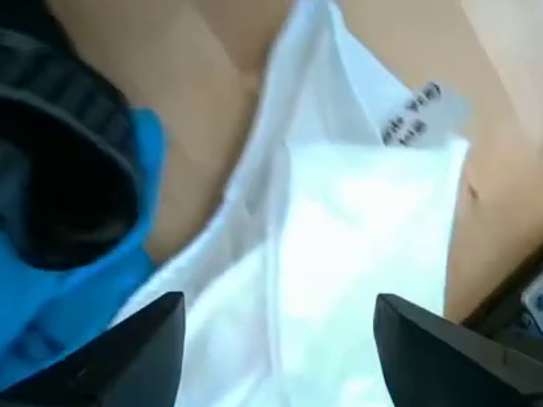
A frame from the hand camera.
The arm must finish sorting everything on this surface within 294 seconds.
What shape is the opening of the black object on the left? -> Roughly round
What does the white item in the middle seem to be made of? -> Thin, flexible cloth-like material
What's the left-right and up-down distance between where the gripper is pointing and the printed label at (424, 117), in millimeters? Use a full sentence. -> The sideways and vertical offset from the gripper's axis to the printed label at (424, 117) is 92 millimetres to the right and 35 millimetres up.
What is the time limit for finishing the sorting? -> The sorting must be finished within 294 seconds.
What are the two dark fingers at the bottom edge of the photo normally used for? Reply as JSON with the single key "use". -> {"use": "gripping and holding objects"}
